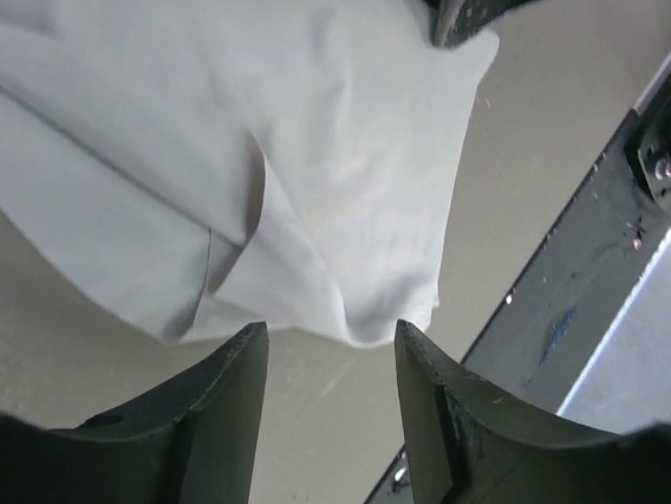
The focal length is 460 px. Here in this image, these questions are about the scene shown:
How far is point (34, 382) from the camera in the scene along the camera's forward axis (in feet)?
0.486

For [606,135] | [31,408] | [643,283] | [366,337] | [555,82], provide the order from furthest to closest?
[643,283], [606,135], [555,82], [366,337], [31,408]

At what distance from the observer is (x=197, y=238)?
0.545 feet

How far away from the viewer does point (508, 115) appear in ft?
0.779

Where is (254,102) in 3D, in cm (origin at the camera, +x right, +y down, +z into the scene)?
(-2.9, -5.3, 16.5)

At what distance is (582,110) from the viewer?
27.0 centimetres

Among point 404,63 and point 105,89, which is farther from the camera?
point 404,63

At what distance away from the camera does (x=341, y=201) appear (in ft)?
0.642

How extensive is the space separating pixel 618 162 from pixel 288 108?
23.8cm

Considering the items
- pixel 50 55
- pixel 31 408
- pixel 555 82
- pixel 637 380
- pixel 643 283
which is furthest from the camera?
pixel 637 380

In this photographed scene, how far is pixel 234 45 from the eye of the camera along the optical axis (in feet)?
0.514

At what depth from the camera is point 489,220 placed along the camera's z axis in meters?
0.250

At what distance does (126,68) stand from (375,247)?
0.121 meters

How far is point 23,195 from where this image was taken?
0.134 metres

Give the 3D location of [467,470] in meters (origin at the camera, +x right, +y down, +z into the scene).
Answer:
(0.021, 0.035, 0.072)

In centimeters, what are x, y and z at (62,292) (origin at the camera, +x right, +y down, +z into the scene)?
(-8.8, 1.3, 14.6)

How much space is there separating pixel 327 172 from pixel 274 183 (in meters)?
0.024

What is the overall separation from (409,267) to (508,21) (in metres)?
0.126

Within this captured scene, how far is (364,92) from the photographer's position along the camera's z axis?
18.9 centimetres

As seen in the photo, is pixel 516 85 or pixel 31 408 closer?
pixel 31 408

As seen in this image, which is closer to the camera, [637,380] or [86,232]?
[86,232]

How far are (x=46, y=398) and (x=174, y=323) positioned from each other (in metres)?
0.048

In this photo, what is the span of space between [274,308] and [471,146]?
125 mm
